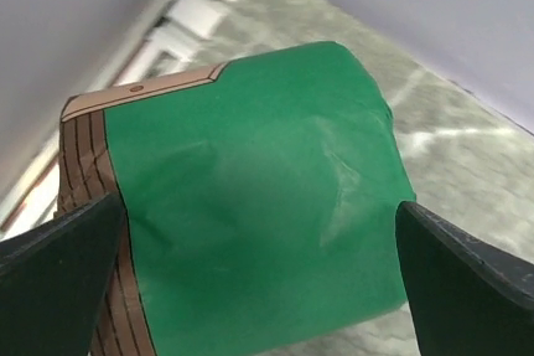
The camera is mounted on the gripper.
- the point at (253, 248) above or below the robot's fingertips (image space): below
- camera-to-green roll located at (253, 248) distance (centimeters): 14
